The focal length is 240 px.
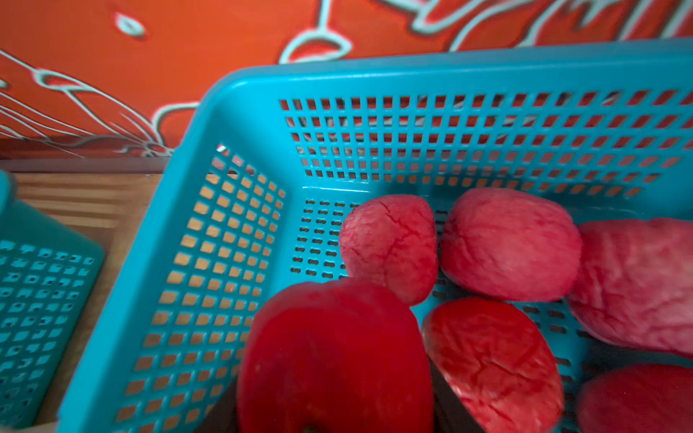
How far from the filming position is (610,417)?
0.118m

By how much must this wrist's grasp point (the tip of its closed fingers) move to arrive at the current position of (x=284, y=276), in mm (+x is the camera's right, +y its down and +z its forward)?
(-49, 4, 124)

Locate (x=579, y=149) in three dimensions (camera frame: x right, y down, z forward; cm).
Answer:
(15.3, -3.6, 15.4)

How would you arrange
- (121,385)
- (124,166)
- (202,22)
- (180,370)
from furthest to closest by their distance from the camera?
(124,166) → (202,22) → (180,370) → (121,385)

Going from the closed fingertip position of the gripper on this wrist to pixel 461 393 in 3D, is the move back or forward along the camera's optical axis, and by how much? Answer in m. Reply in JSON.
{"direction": "forward", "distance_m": 0.019}

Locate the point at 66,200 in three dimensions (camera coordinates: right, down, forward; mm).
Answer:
(-368, -13, 327)

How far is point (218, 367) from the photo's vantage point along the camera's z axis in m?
0.170

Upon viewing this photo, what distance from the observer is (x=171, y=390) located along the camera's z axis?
143 mm

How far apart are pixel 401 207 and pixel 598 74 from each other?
11.3cm

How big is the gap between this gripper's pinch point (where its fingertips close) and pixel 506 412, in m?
0.084

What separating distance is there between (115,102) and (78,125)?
0.097m

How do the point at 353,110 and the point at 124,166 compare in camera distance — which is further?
the point at 124,166

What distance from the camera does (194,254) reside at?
15.6 centimetres

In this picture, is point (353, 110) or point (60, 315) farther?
point (60, 315)

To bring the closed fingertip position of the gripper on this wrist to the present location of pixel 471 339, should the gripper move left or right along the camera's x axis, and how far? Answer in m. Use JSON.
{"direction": "right", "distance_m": 0.066}

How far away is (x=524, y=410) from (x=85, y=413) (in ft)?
0.657

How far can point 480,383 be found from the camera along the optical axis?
11.3cm

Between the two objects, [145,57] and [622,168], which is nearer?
[622,168]

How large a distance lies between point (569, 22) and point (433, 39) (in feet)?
0.246

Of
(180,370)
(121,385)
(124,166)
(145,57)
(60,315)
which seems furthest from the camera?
(124,166)

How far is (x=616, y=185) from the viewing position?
16.8 centimetres

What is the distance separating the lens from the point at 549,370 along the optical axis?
0.113 metres

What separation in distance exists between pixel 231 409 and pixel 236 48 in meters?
0.212

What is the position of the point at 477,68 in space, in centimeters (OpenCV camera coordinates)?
(7.4, -7.1, 13.0)

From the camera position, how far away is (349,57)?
17.9 cm

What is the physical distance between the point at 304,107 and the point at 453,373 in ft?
0.570

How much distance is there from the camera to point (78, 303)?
251mm
